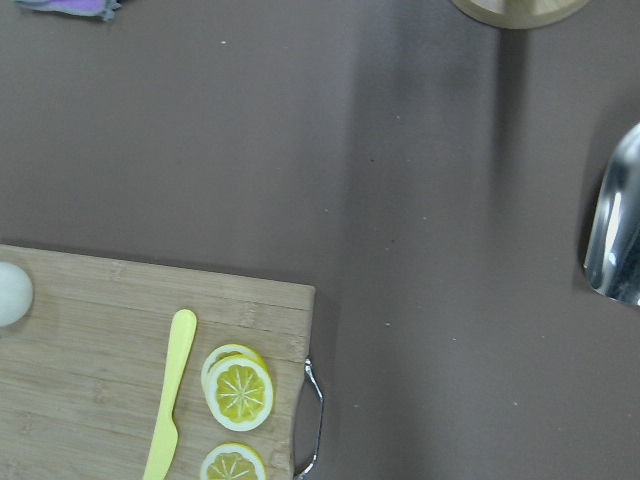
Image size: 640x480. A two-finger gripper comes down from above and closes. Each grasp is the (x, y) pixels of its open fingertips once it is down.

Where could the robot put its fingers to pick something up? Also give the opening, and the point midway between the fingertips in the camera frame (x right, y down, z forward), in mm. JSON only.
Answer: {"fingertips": [[204, 410], [277, 357]], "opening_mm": 79, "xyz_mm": [-69, 124, 394]}

